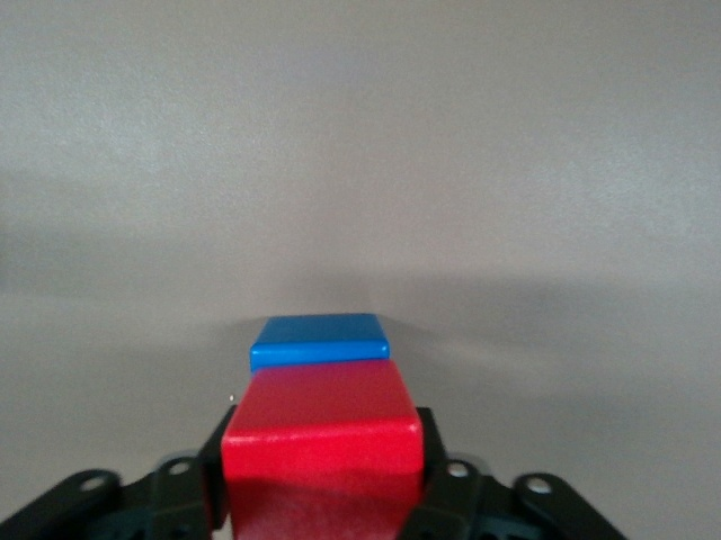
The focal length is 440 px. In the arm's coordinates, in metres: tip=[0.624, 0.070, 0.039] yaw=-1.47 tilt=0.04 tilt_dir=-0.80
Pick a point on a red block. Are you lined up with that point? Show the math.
Red block: pixel (321, 433)
Where the gripper would land: (334, 430)
Gap right in the picture ≈ -0.002 m
Gap up in the picture ≈ 0.021 m
Picture right, in the arm's axes = (cos(yaw), sin(yaw)) = (cos(-1.47), sin(-1.47)) = (0.101, -0.995)
Picture up, in the arm's axes = (-sin(yaw), cos(yaw)) = (0.995, 0.101)
Move = gap right · picture right + gap up · picture up = -0.002 · (0.101, -0.995) + 0.021 · (0.995, 0.101) = (0.021, 0.004) m
Goal = tip + move = (0.624, 0.070) + (0.021, 0.004) = (0.645, 0.074) m
Distance to move = √(0.021² + 0.004²) = 0.021 m
Lined up (within 0.02 m)? 0.021 ≥ 0.02, so no
